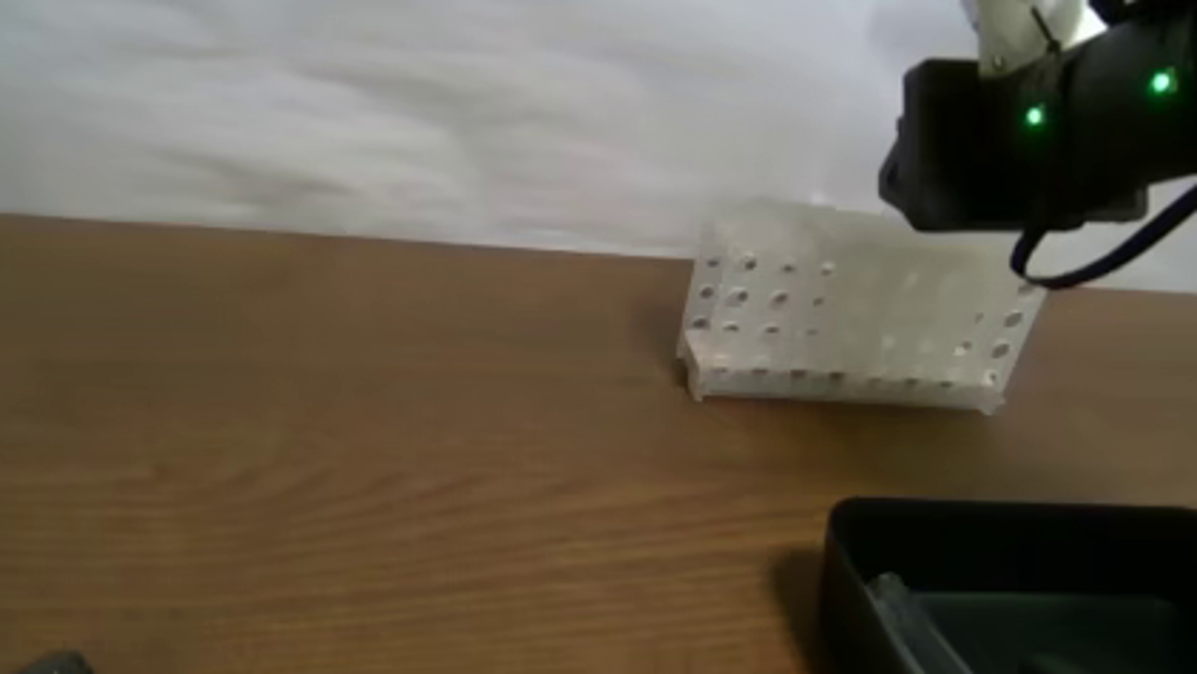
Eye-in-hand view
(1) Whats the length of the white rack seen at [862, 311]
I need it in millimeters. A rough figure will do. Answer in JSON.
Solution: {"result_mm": 190}
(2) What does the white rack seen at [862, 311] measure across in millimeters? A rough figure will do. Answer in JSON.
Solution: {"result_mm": 103}
